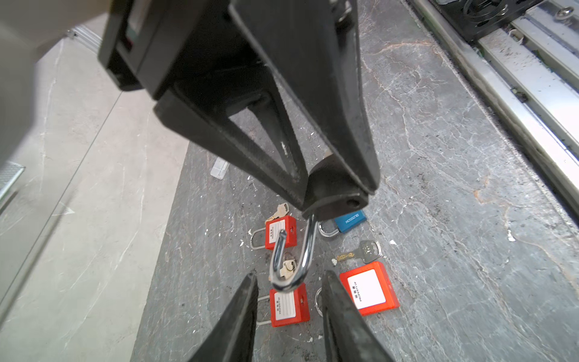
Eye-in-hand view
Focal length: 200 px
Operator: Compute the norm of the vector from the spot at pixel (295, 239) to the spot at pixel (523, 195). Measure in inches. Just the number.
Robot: 9.3
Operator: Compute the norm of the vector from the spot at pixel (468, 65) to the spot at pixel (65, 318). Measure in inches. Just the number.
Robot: 30.8
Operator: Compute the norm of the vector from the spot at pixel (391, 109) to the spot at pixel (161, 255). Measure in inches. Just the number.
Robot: 24.0
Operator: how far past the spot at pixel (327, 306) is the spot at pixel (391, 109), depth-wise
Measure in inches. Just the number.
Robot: 8.0
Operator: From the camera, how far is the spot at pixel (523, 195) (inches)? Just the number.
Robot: 6.8
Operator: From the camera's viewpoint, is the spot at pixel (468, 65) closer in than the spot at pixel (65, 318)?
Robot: yes
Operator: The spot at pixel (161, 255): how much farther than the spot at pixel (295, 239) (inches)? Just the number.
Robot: 9.3
